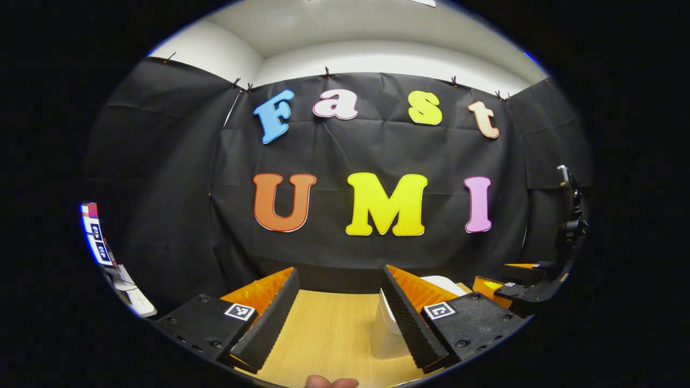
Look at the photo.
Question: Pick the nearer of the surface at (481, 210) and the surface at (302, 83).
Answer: The surface at (481, 210) is nearer.

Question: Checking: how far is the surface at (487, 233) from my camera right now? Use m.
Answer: The surface at (487, 233) sits about 0.582 m away.

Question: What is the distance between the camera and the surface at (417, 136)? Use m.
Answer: That's 0.685 m.

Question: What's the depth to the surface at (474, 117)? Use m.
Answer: 0.628 m, roughly.

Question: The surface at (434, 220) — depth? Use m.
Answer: It's about 0.679 m away.

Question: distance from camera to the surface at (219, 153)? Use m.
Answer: About 0.690 m.

